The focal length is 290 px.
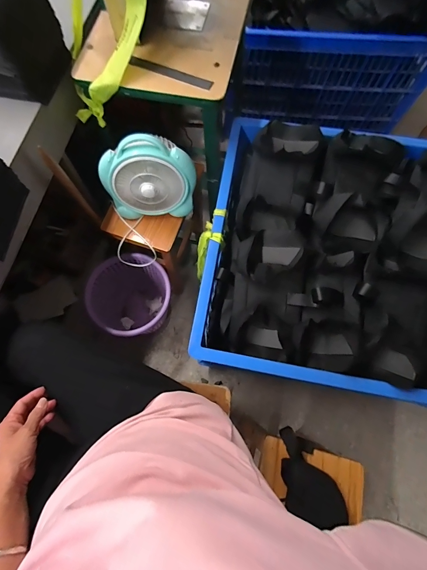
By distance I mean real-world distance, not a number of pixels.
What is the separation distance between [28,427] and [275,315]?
0.491 meters

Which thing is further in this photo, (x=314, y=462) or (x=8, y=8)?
(x=314, y=462)

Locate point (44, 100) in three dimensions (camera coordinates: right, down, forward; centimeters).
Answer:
(-35.7, -38.8, 58.9)

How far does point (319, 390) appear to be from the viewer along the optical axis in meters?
1.080

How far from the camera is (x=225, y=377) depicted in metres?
1.125

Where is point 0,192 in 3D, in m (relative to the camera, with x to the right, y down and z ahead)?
(-0.384, -0.167, 0.503)

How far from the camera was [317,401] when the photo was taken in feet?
3.560

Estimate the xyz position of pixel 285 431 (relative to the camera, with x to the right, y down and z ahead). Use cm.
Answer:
(15.9, 32.3, 66.9)

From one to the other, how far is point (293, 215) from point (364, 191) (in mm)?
157

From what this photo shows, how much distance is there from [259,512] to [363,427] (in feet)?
3.268

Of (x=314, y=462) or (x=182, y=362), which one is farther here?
(x=182, y=362)

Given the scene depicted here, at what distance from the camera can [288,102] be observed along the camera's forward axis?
1286 mm

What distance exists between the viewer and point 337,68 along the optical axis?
3.708ft

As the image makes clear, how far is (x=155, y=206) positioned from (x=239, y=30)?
453 millimetres

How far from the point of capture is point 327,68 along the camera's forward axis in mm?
1126

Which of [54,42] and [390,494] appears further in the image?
[390,494]

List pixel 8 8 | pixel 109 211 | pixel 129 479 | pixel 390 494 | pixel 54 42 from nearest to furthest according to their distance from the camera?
1. pixel 129 479
2. pixel 8 8
3. pixel 54 42
4. pixel 109 211
5. pixel 390 494

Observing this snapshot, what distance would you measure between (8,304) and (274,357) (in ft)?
2.847

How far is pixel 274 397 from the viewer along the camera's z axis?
110.8 cm

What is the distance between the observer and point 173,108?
117.5cm

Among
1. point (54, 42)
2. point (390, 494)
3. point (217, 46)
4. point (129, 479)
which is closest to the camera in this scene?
point (129, 479)

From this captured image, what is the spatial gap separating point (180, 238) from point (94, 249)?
30.0 cm

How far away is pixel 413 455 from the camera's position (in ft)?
3.445
